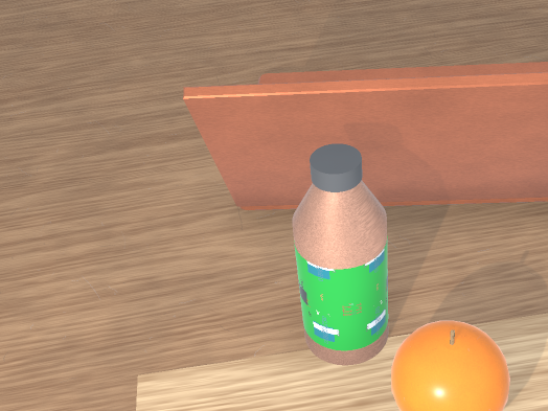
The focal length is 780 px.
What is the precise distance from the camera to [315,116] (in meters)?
0.491

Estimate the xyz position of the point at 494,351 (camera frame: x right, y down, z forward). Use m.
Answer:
(0.127, 0.084, 0.442)

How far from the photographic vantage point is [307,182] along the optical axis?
59.7 centimetres

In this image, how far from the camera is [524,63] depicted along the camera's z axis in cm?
77.6

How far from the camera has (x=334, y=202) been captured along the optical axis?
44.7 centimetres

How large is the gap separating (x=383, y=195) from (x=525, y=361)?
0.586 feet

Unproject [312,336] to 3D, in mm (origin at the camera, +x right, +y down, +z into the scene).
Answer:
(25, 87, 516)

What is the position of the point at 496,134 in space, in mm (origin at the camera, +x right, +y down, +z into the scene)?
(148, -47, 510)

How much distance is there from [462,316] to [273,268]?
148 mm

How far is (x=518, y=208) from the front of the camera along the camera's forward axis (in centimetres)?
62.3

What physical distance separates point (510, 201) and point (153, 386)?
0.318 meters

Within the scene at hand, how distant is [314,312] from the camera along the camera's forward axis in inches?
19.54

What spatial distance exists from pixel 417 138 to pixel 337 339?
0.144 meters

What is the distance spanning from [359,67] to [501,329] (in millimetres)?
384

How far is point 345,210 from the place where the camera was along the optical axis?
1.469ft

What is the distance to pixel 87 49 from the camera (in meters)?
0.915

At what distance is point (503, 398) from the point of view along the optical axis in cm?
43.8
